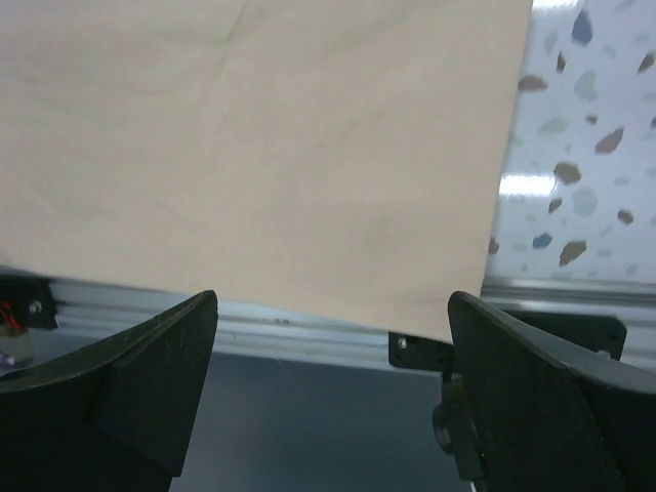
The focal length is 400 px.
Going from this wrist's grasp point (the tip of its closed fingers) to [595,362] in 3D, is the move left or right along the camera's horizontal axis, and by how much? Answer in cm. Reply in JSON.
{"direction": "right", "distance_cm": 5.4}

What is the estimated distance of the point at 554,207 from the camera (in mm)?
319

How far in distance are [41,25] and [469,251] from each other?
16.63 inches

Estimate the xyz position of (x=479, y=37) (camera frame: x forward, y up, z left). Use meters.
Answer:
(0.285, 0.153, -0.102)

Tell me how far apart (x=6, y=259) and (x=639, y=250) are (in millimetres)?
651

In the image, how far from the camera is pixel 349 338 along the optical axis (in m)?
0.410

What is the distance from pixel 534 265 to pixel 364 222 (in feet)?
0.490

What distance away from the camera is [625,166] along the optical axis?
29.6 centimetres

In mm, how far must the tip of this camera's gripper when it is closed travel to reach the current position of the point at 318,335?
276

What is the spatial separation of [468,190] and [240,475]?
18.40 inches

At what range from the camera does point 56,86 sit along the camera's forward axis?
36.9 cm

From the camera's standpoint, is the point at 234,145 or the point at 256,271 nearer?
the point at 234,145

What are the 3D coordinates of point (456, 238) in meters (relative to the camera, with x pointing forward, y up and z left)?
(0.345, 0.012, -0.103)

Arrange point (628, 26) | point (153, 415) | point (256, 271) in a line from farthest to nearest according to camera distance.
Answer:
point (256, 271), point (628, 26), point (153, 415)

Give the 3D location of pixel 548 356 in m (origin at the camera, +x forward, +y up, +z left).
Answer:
(0.085, -0.022, -0.045)

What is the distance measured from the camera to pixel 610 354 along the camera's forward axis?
344mm

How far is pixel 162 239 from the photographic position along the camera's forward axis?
0.412 metres

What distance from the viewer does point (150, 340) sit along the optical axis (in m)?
0.095

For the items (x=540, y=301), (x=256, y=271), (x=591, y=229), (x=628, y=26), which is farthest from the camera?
(x=256, y=271)

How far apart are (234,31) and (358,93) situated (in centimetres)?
11.1

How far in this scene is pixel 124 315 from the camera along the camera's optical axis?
0.464 meters

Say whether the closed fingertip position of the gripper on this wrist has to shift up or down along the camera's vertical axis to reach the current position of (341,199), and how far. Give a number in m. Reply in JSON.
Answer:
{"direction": "up", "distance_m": 0.064}

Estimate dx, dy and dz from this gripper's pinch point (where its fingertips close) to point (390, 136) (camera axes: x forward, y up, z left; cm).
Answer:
(17.5, 11.1, -4.5)

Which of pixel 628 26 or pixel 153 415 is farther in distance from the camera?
pixel 628 26

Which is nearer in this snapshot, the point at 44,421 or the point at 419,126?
the point at 44,421

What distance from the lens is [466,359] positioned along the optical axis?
13.0cm

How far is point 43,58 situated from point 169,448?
40.6 cm
